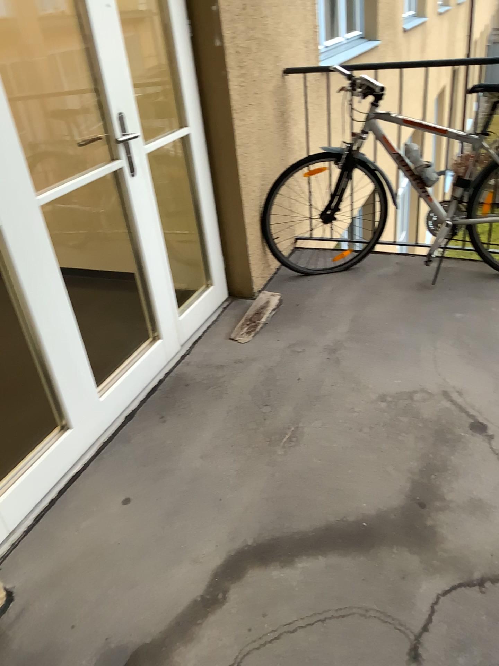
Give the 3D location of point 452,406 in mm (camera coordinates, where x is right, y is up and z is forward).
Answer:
(762, -299, 2062)

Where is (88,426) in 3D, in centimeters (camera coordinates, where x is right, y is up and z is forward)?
(-58, -37, 200)

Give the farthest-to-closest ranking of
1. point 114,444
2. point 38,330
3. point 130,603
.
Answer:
point 114,444
point 38,330
point 130,603

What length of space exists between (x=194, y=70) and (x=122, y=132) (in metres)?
0.69

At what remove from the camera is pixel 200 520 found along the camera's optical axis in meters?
1.73

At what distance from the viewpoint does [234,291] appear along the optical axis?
2947 millimetres

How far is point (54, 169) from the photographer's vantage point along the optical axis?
3283mm

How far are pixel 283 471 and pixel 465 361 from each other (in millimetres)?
953

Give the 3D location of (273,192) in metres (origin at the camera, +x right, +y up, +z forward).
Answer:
(0.13, 0.69, 2.88)

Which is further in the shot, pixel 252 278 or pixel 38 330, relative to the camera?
pixel 252 278

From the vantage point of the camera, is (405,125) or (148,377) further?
(405,125)

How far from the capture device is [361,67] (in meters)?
3.19

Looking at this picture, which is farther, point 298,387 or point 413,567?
point 298,387

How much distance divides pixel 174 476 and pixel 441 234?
1874mm

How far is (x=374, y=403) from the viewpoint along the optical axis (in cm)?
213

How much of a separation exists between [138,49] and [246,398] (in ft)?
5.65

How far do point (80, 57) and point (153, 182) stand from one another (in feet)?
2.33

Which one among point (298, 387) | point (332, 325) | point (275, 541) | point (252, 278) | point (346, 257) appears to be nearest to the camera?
point (275, 541)

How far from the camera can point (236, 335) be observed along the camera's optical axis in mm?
2664

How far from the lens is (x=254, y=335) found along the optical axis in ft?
8.73

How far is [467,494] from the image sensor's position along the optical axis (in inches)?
66.7

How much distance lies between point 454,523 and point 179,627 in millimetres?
829

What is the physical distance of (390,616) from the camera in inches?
55.0
